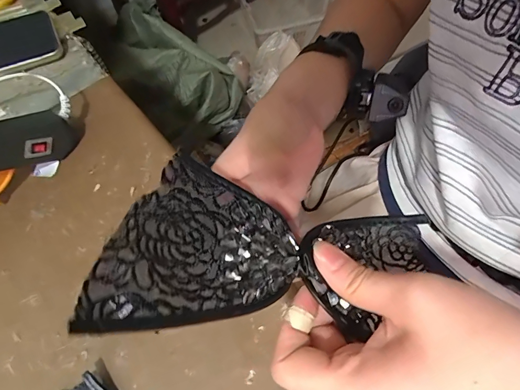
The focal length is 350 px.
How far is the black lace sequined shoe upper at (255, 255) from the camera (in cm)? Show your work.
Endpoints: (93, 264), (427, 271)
Real span: about 18.5 cm
Span in pixels = sqrt((427 - 93)^2 + (271 - 264)^2) = 334 px
Distance from the camera = focal length * real span / span in pixels = 350 * 18.5 / 334 = 19.4 cm
